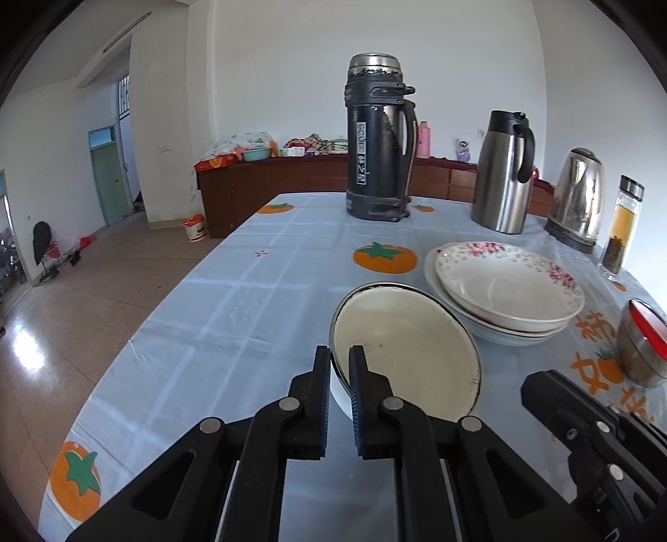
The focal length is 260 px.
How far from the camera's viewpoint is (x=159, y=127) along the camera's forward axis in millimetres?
2211

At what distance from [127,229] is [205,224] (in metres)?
2.267

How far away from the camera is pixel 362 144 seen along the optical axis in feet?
1.312

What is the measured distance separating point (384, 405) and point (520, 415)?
153 millimetres

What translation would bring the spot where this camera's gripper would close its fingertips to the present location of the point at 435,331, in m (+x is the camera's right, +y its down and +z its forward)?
(0.065, -0.006, 0.027)

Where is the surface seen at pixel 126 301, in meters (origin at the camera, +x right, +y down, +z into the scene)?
(-1.764, 0.121, 1.621)

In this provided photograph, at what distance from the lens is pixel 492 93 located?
1563 mm

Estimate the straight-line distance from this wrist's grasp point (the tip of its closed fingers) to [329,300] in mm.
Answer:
140

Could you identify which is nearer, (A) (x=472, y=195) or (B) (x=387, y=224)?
(B) (x=387, y=224)

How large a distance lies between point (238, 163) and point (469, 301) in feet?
8.111

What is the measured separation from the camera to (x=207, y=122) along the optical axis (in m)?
2.141

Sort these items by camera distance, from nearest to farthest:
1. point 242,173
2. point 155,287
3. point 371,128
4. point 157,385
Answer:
point 157,385
point 371,128
point 155,287
point 242,173

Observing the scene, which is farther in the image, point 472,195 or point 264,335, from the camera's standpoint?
point 472,195

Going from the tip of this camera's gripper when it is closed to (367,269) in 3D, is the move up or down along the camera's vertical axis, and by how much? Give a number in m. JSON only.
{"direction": "up", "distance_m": 0.057}

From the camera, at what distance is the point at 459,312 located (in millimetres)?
195

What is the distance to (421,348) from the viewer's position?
0.504 ft

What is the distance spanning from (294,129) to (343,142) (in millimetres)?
568

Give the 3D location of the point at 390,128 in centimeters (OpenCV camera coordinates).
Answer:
(9.4, -27.4, 37.6)

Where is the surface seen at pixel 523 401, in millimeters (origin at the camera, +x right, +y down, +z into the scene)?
(86, 53, 86)

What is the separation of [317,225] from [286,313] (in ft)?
0.797

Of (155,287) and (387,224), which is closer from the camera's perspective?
(387,224)

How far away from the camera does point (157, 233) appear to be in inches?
112.79

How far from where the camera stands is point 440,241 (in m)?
0.394

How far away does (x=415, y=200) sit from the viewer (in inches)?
23.50

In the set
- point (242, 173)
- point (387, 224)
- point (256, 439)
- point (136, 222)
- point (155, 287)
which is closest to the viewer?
point (256, 439)

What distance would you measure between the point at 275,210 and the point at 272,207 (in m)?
0.036

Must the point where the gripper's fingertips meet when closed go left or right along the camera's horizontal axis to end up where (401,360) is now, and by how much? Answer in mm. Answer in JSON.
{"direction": "right", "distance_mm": 40}
